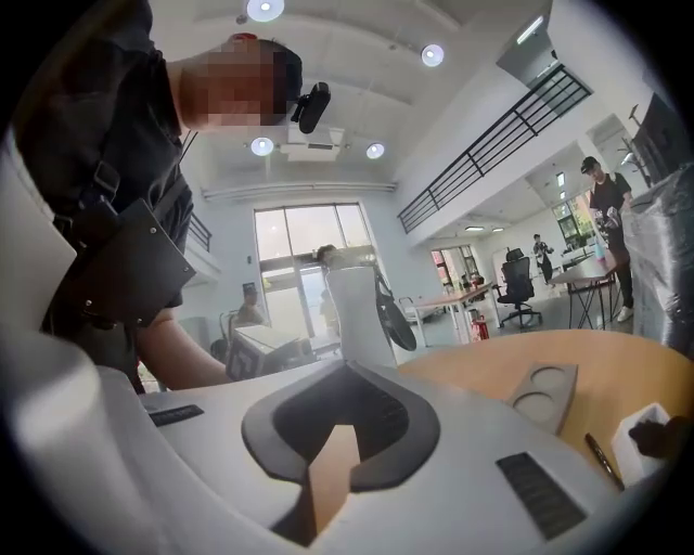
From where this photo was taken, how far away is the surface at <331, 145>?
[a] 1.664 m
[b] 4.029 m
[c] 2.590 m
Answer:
[b]
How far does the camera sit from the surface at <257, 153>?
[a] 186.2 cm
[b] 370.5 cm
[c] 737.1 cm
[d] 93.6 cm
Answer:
[b]
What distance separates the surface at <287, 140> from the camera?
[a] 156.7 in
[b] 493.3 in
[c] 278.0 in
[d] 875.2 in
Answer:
[a]
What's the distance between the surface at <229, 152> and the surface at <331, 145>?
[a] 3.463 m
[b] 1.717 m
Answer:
[a]
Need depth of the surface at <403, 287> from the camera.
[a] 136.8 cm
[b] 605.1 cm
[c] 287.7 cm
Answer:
[b]
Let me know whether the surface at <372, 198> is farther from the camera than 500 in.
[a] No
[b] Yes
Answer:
[a]
